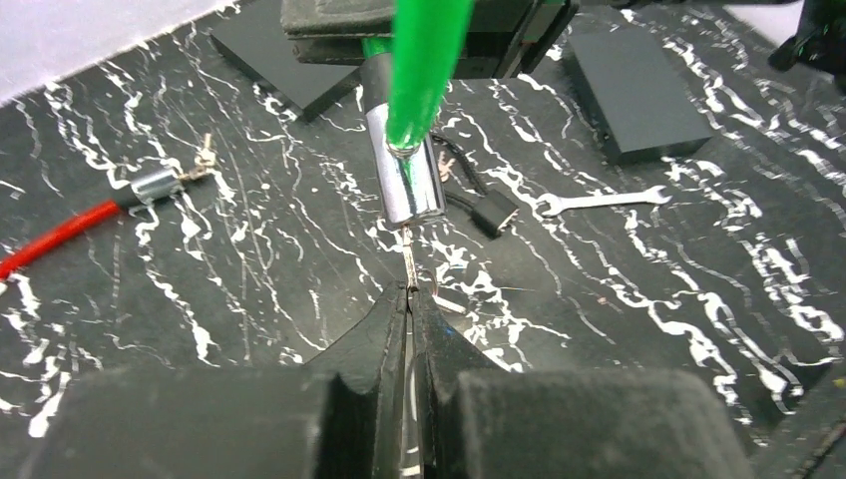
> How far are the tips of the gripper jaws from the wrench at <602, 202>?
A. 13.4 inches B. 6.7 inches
A
